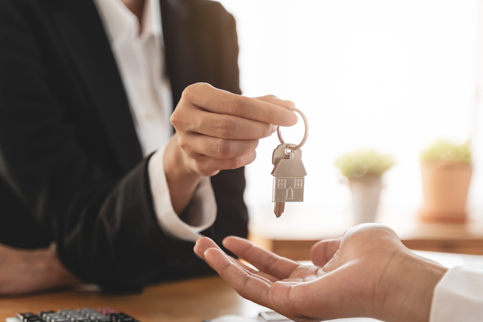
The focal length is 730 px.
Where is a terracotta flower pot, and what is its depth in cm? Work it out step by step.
Position in the image: (444, 191)
Endpoints: (442, 222), (447, 162)
Span in the image = sqrt((447 - 442)**2 + (222 - 162)**2) = 60 px
Real span ~ 14.3 cm
Distance = focal length * real span / span in the image = 730 * 14.3 / 60 = 174.0 cm
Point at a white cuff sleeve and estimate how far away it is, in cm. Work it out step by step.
Position in the image: (166, 209)
Endpoints: (148, 161), (202, 235)
Span in the image = sqrt((202 - 148)**2 + (235 - 161)**2) = 92 px
Real span ~ 10.0 cm
Distance = focal length * real span / span in the image = 730 * 10.0 / 92 = 79.3 cm
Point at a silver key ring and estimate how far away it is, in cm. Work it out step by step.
Position in the image: (304, 136)
Endpoints: (290, 150), (302, 112)
Span in the image = sqrt((302 - 290)**2 + (150 - 112)**2) = 40 px
Real span ~ 3.5 cm
Distance = focal length * real span / span in the image = 730 * 3.5 / 40 = 63.9 cm
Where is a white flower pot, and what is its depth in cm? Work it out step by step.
Position in the image: (366, 198)
Endpoints: (363, 222), (367, 176)
Span in the image = sqrt((367 - 363)**2 + (222 - 176)**2) = 46 px
Real span ~ 9.2 cm
Distance = focal length * real span / span in the image = 730 * 9.2 / 46 = 146.0 cm
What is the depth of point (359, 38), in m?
1.796
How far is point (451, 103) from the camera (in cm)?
194.1
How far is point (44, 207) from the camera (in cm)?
90.0
